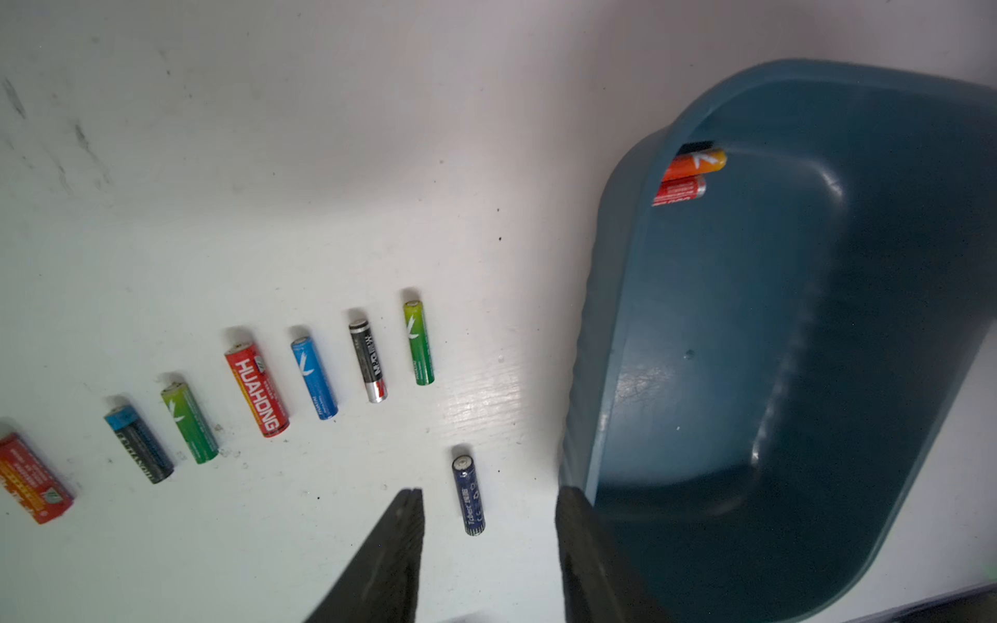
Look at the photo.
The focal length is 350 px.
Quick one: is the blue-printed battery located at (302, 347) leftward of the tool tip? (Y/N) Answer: Y
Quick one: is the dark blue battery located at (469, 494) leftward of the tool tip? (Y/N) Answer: Y
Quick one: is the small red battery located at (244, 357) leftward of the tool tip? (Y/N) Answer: Y
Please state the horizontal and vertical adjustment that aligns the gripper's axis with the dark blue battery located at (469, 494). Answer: 1.5 centimetres to the left, then 10.0 centimetres down
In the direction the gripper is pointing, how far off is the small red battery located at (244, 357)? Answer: 8.2 centimetres
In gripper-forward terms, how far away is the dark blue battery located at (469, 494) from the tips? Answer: 7.7 centimetres
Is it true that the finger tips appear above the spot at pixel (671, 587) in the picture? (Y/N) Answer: Y
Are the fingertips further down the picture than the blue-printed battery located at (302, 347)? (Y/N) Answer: Y
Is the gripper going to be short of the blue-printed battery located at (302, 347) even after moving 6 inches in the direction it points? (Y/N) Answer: N
